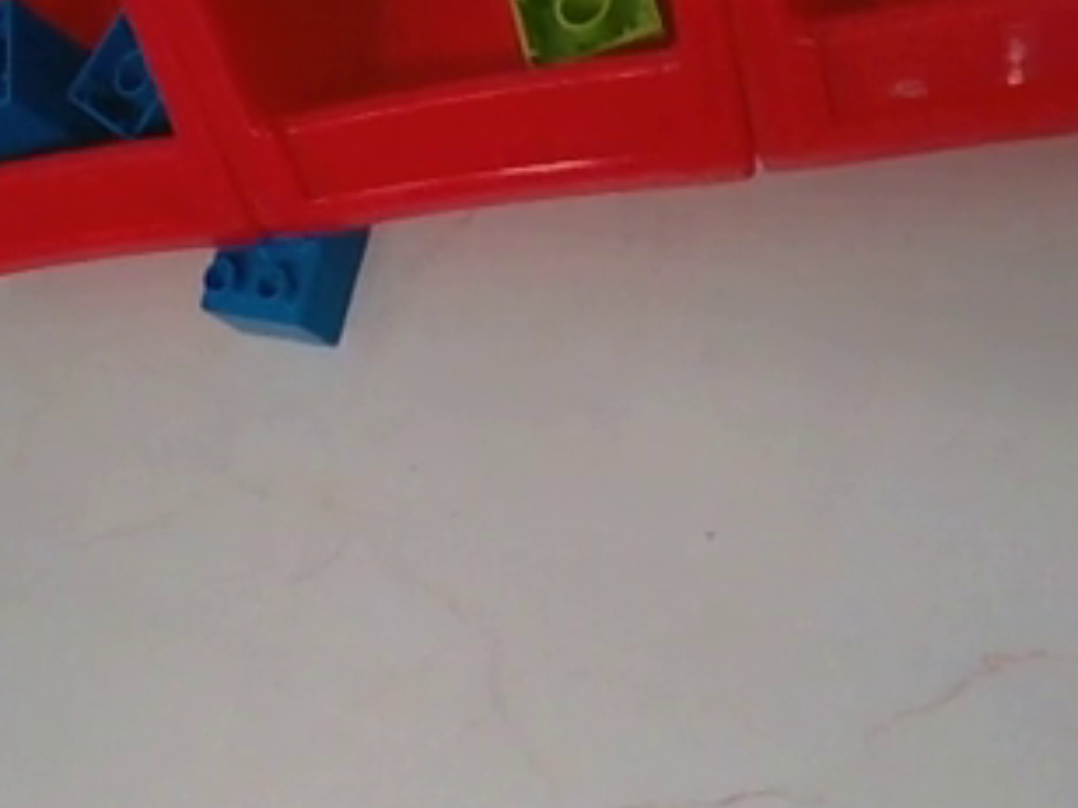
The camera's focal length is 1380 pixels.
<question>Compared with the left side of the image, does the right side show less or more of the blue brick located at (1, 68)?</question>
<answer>less</answer>
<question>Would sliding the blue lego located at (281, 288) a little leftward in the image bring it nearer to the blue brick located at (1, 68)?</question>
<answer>yes</answer>
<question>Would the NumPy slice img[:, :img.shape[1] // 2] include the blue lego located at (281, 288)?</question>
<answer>yes</answer>
